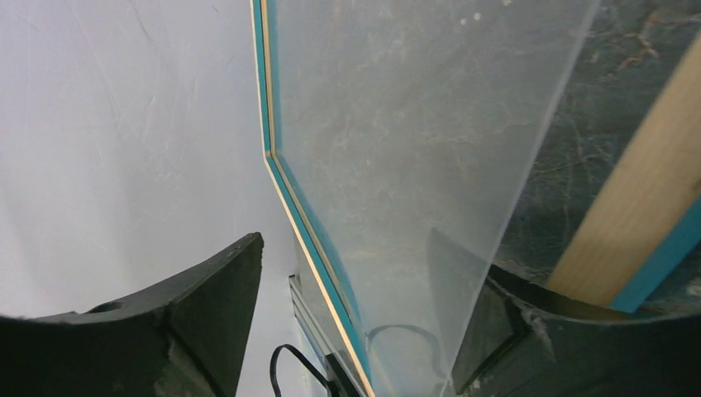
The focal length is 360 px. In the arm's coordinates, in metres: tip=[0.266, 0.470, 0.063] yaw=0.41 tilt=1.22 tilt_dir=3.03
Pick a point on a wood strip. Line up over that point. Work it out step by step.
Wood strip: at (650, 190)
Going straight down, the gripper lands at: (446, 218)
Offset right in the image ~ 0.085 m
Offset up in the image ~ 0.048 m
Image right, in the arm's axes = (cos(yaw), sin(yaw)) = (cos(0.41), sin(0.41)) = (0.917, 0.399)
Image up, in the arm's axes = (-sin(yaw), cos(yaw)) = (-0.399, 0.917)
Move = offset right * image right + offset up * image up = 0.085 * (0.917, 0.399) + 0.048 * (-0.399, 0.917) = (0.059, 0.078) m
Target = tip + move = (0.266, 0.470) + (0.059, 0.078) = (0.325, 0.548) m
Distance to move = sqrt(0.059**2 + 0.078**2) = 0.098 m
Already lined up (within 0.02 m)? 0.098 >= 0.02, so no
